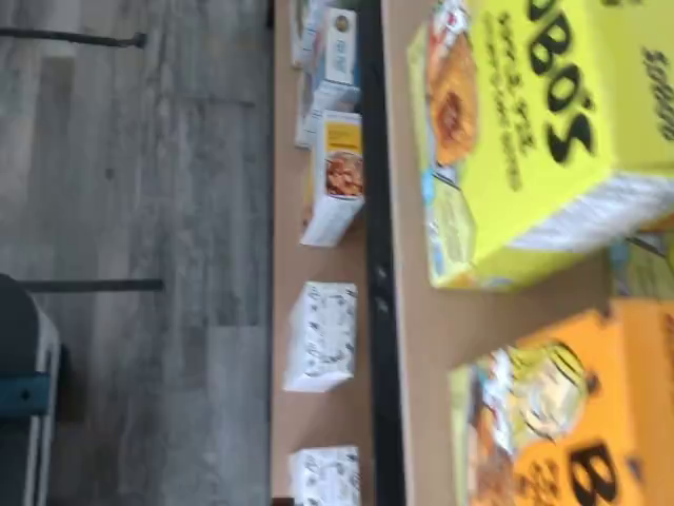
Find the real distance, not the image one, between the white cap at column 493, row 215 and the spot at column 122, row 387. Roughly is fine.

no white cap in view

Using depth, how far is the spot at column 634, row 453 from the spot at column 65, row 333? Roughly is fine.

96cm

